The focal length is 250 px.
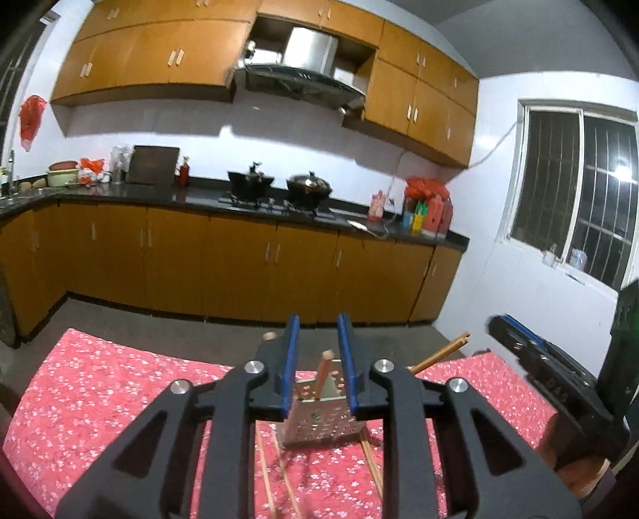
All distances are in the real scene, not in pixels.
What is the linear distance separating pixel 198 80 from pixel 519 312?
2.57m

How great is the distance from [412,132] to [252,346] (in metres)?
1.82

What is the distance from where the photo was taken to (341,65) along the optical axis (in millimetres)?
1532

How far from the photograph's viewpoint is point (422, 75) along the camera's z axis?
136.7 centimetres

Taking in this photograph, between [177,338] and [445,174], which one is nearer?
[177,338]

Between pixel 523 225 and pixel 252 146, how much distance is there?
84.00 inches

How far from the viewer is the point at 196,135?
1466 mm

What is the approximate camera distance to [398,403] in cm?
5.6

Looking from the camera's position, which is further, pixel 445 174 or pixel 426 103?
pixel 445 174

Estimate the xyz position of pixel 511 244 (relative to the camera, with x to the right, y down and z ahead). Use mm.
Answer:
(1447, -121, 1415)

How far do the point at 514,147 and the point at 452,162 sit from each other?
630 millimetres

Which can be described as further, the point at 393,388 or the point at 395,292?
the point at 395,292

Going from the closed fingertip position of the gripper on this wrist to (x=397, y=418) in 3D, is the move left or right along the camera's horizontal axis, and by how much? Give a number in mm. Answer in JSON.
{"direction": "right", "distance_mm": 20}

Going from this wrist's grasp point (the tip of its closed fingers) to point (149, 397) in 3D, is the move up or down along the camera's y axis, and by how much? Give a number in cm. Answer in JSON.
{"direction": "down", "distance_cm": 18.7}

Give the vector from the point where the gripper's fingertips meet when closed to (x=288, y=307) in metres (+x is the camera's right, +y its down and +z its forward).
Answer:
(-0.187, 0.263, 1.406)

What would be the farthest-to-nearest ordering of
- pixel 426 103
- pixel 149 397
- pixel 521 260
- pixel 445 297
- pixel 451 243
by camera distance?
pixel 445 297
pixel 451 243
pixel 426 103
pixel 521 260
pixel 149 397

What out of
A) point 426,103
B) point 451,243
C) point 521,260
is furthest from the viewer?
point 451,243

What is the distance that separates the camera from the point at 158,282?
1.23 meters

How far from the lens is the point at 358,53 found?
1.35 m

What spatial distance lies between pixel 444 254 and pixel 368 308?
73.8cm

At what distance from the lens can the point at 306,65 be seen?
4.067 feet

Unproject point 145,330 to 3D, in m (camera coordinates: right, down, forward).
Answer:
(-1.034, 0.420, 1.155)

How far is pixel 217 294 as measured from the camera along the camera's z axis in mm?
1371

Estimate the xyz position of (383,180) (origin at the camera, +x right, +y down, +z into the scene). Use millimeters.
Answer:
(558, -691, 1989)

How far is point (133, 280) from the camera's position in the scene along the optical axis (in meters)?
1.17

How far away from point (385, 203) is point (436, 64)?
136.8 centimetres

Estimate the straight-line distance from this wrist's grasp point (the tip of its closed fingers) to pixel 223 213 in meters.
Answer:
1.22
